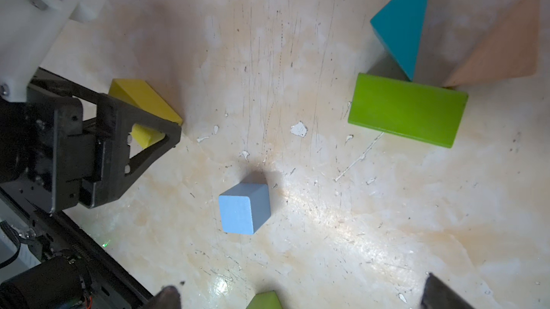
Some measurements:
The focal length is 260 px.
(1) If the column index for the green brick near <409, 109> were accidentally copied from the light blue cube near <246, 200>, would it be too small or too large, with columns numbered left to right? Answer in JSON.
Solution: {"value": "too small"}
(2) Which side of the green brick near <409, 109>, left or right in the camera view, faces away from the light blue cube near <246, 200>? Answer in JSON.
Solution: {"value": "right"}
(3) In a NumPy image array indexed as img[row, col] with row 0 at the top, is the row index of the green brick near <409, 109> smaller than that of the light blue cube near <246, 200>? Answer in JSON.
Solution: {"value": "yes"}
